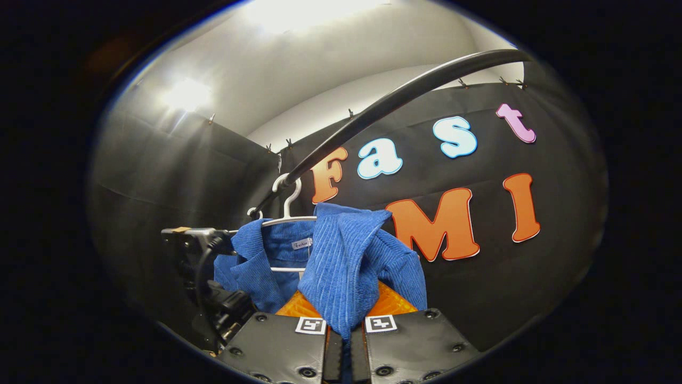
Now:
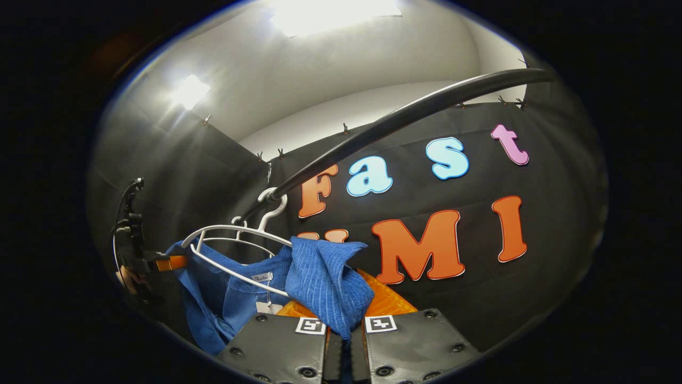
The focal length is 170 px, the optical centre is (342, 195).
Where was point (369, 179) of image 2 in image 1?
[379, 161]
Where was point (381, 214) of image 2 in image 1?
[393, 195]
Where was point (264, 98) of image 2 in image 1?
[265, 92]
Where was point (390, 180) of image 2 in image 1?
[400, 161]
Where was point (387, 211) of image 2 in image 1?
[399, 191]
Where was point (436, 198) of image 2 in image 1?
[446, 176]
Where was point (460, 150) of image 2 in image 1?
[467, 129]
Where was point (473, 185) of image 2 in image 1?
[483, 163]
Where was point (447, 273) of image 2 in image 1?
[462, 254]
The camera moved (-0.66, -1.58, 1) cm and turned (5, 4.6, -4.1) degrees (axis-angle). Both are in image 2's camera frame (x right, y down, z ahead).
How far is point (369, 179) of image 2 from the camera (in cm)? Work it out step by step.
Match in image 1: (379, 161)
Lens distortion: small
Corrected for the turn = (379, 161) rotated by (-5, -4.6, 4.1) degrees = (366, 179)
Parallax in x = 366 - 369 = -3 px, too small to triangulate
Depth ≈ 86.4 cm
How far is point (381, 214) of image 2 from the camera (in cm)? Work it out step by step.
Match in image 1: (393, 195)
Lens distortion: small
Corrected for the turn = (393, 195) rotated by (-5, -4.6, 4.1) degrees = (378, 213)
Parallax in x = 378 - 381 = -3 px, too small to triangulate
Depth ≈ 75.5 cm
